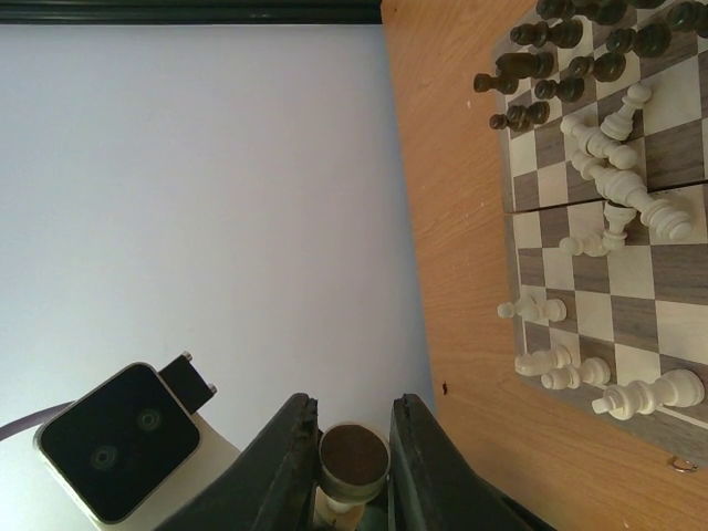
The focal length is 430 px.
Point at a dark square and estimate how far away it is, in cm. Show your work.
Position in the image: (675, 149)
Edges: (672, 128), (676, 184)
Span in the image = √((676 - 672)² + (184 - 128)²) = 56 px
True span ≈ 2.8 cm
Depth = focal length · true span / span in the image = 430 · 2.8 / 56 = 21.5 cm
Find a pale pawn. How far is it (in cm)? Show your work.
Position in the image: (593, 373)
Edges: (541, 380), (608, 369)
Span in the image = √((608 - 541)² + (380 - 369)²) = 68 px
True span ≈ 4.4 cm
Depth = focal length · true span / span in the image = 430 · 4.4 / 68 = 27.8 cm
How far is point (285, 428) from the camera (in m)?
0.071
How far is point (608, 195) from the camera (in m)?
0.236
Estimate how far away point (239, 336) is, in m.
0.655
